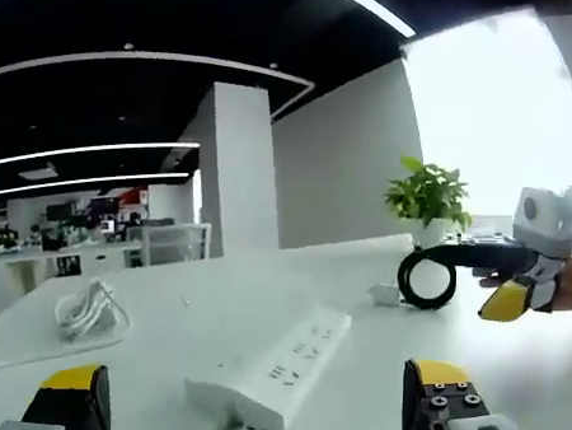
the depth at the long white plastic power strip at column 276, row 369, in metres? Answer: It's about 0.197 m away.
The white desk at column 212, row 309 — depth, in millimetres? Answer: Around 415 mm.
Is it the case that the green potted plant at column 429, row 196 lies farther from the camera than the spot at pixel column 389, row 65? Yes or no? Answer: No.
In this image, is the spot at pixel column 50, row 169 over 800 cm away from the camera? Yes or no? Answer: No.
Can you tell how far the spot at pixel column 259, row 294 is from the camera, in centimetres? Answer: Around 50.3 cm.
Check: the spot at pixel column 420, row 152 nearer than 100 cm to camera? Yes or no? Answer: No.
